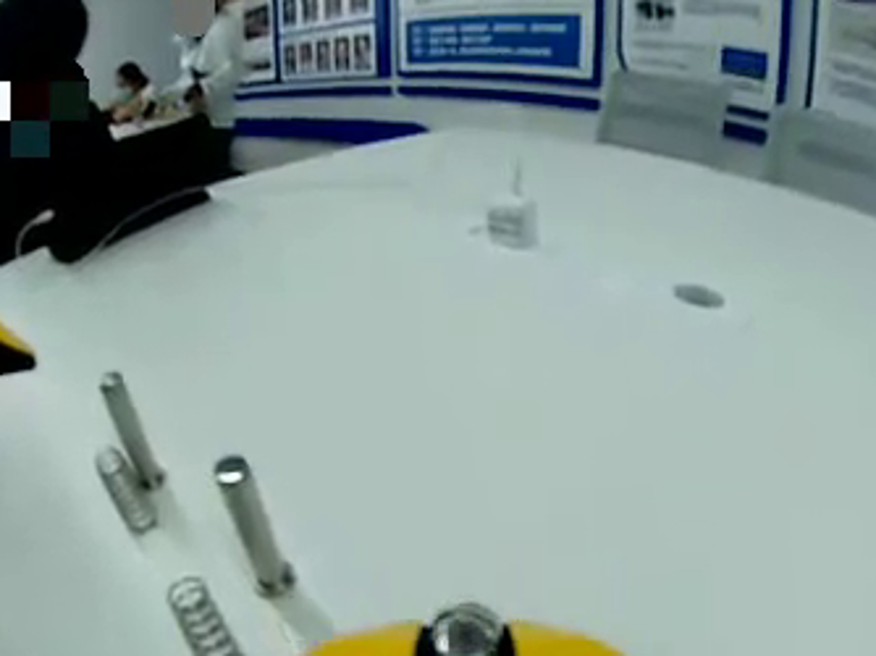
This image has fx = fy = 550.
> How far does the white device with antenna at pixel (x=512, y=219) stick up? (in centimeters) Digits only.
4.0
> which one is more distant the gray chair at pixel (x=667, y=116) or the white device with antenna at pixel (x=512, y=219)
gray chair
